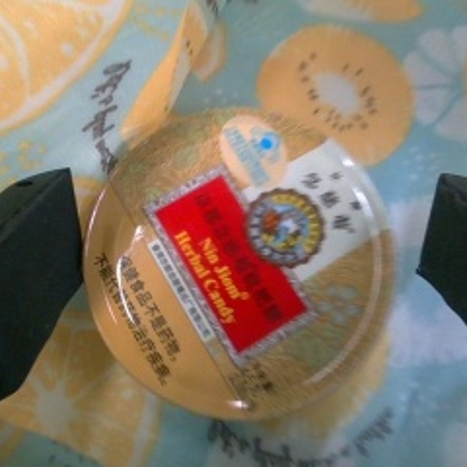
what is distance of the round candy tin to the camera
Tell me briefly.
It's about 94 millimeters away.

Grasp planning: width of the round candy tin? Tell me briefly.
68 millimeters wide.

